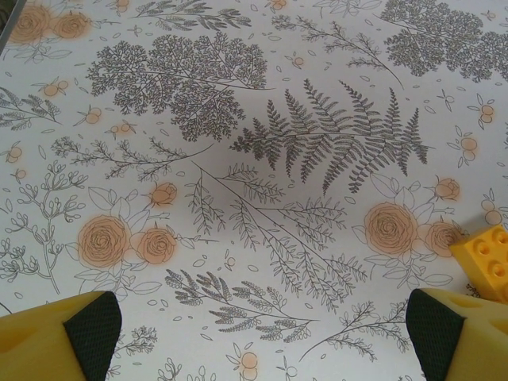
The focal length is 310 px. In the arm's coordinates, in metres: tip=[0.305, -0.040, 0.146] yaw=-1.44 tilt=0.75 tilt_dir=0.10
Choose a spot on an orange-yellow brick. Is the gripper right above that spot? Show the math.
Orange-yellow brick: at (482, 255)
Spot straight below the gripper: (257, 293)
Gap right in the image ≈ 0.151 m
Gap up in the image ≈ 0.021 m
Image right, in the arm's axes = (cos(yaw), sin(yaw)) = (cos(-1.44), sin(-1.44)) = (0.130, -0.991)
Image up, in the arm's axes = (-sin(yaw), cos(yaw)) = (0.991, 0.130)
Move = gap right × image right + gap up × image up = 0.151 × (0.130, -0.991) + 0.021 × (0.991, 0.130) = (0.040, -0.147) m
Target = tip + move = (0.305, -0.040) + (0.040, -0.147) = (0.345, -0.187) m
Length of the move = √(0.040² + (-0.147)²) = 0.152 m
Lined up (within 0.02 m)? 0.152 ≥ 0.02, so no
